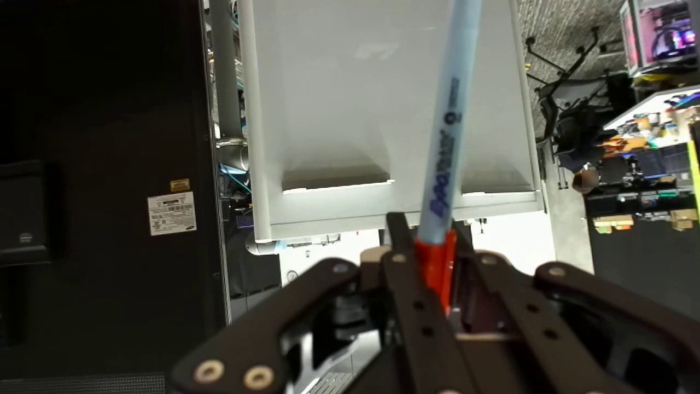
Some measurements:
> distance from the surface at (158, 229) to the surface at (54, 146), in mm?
261mm
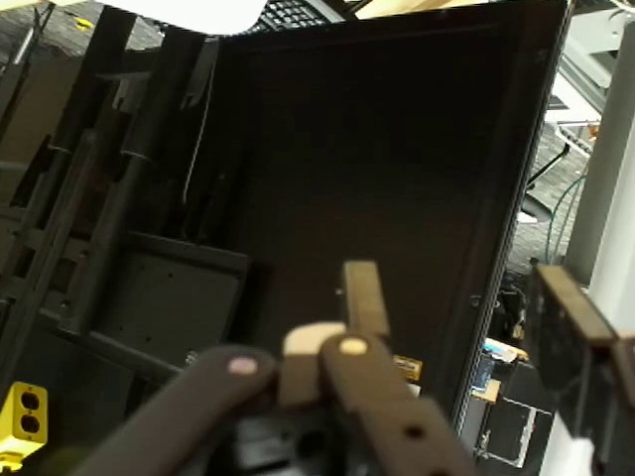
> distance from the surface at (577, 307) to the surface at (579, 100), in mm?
2406mm
